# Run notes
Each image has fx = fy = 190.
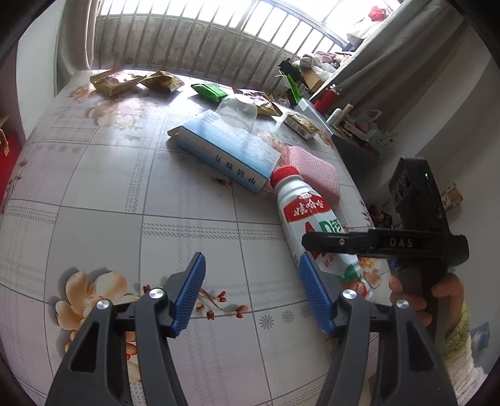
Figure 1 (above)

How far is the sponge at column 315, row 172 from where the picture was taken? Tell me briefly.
About 11.2 inches.

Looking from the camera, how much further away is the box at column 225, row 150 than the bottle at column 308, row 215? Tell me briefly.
1.3 inches farther.

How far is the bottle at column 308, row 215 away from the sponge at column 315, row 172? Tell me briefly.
Roughly 5.0 inches.

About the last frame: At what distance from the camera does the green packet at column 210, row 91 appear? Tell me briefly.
Its depth is about 12.7 inches.

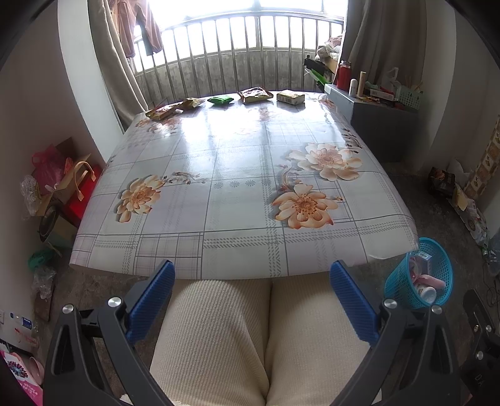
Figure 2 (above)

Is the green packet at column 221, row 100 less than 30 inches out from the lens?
yes

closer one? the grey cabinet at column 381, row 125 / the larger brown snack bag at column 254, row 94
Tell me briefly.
The larger brown snack bag, it seems.

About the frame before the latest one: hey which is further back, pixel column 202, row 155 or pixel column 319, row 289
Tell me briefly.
Farther: pixel column 202, row 155

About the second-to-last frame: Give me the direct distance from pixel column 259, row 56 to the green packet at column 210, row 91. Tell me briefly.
That's roughly 67.4 inches.

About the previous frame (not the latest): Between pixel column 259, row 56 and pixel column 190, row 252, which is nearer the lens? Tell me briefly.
Pretty sure it's pixel column 190, row 252.

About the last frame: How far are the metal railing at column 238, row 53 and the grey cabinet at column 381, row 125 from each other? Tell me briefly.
About 63.4 inches, straight-line.

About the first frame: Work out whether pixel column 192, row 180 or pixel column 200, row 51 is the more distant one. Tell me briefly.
Pixel column 200, row 51 is the more distant one.

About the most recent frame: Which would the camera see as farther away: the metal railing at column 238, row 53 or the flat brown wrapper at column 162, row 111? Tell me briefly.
The metal railing is further away.

